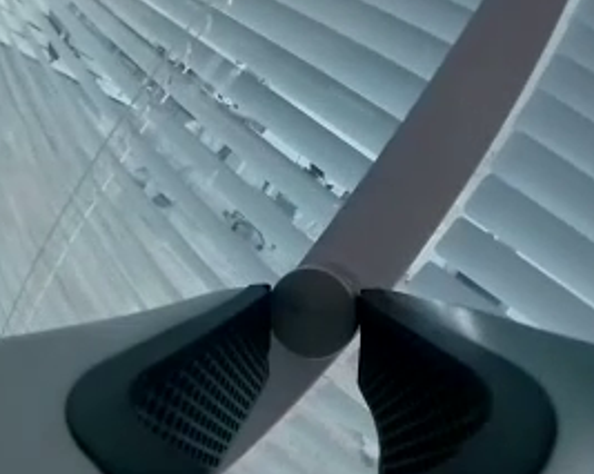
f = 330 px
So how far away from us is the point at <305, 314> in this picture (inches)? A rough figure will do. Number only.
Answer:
5
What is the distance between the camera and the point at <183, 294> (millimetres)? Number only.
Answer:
196
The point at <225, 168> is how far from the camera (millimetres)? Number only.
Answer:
186
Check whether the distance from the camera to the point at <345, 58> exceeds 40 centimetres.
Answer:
no
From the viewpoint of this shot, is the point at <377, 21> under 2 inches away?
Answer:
no
